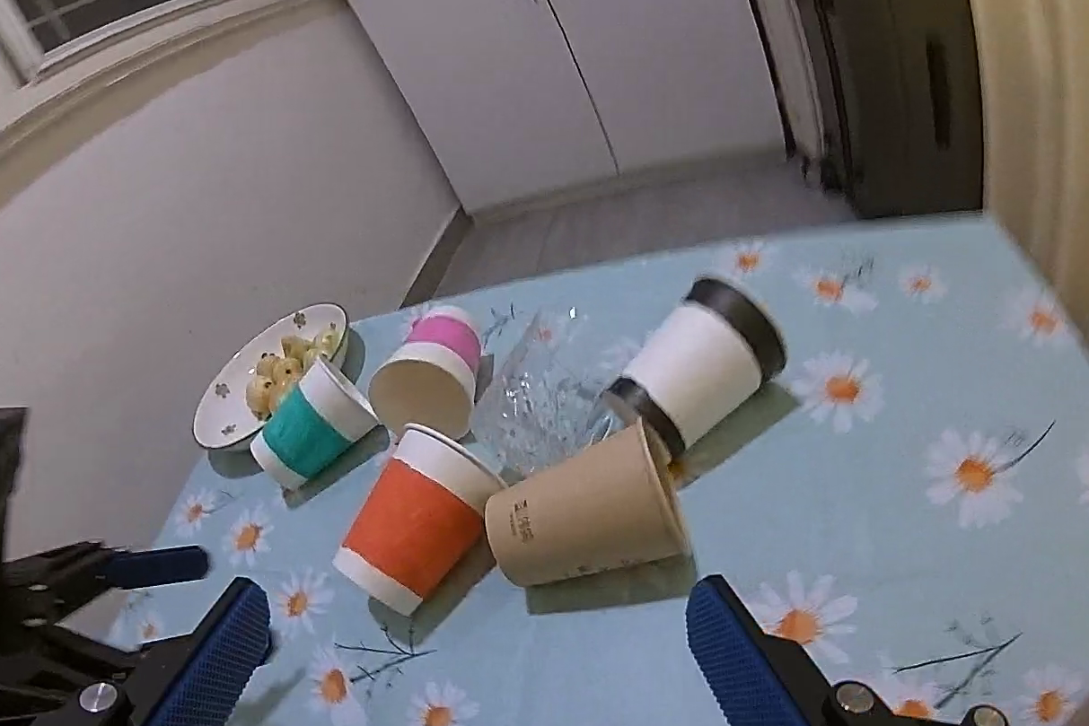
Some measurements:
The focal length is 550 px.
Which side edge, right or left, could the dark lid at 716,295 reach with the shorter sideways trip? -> right
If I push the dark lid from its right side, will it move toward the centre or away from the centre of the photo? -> toward the centre
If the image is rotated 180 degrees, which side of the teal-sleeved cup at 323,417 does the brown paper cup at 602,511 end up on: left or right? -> left
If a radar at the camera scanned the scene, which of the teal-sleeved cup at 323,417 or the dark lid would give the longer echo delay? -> the teal-sleeved cup
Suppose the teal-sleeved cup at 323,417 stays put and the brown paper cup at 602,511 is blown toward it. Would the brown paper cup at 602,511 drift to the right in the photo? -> no
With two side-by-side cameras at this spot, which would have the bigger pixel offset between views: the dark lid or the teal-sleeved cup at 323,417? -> the dark lid
